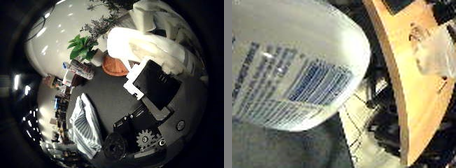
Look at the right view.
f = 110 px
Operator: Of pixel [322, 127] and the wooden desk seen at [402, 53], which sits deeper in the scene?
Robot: The wooden desk seen at [402, 53]
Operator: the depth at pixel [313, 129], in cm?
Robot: 13.2 cm
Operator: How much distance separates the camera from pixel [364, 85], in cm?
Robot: 118.8 cm
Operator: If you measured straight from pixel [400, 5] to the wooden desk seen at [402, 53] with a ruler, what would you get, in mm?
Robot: 124 mm
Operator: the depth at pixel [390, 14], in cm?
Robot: 21.3 cm
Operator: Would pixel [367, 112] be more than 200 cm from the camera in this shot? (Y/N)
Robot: N
